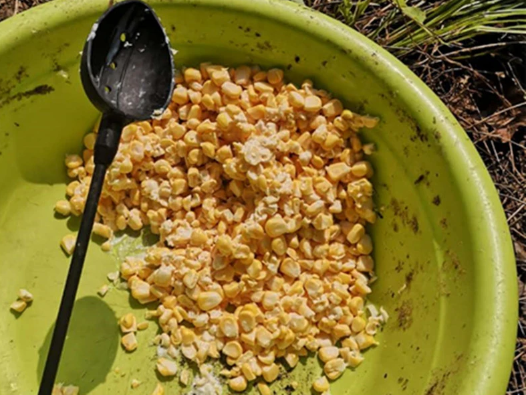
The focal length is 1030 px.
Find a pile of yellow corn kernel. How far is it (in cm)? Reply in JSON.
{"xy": [245, 224], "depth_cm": 74.5}
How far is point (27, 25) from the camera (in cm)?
75.1
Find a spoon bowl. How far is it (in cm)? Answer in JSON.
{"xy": [128, 63], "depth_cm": 73.0}
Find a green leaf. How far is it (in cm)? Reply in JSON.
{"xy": [400, 4], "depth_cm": 78.9}
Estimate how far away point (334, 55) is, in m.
0.752
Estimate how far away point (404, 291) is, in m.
0.743
